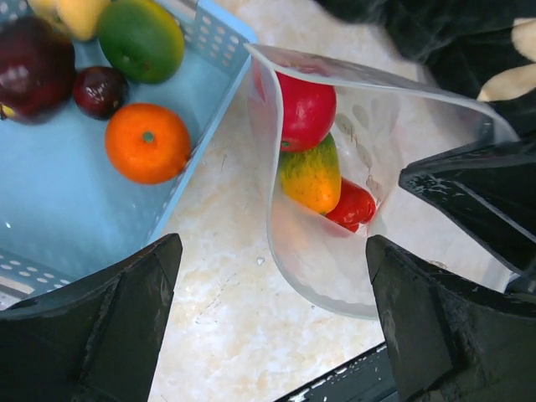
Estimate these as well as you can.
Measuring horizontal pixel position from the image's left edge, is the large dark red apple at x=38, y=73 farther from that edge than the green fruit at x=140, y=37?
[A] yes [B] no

B

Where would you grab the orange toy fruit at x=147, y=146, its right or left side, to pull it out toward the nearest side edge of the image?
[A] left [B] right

A

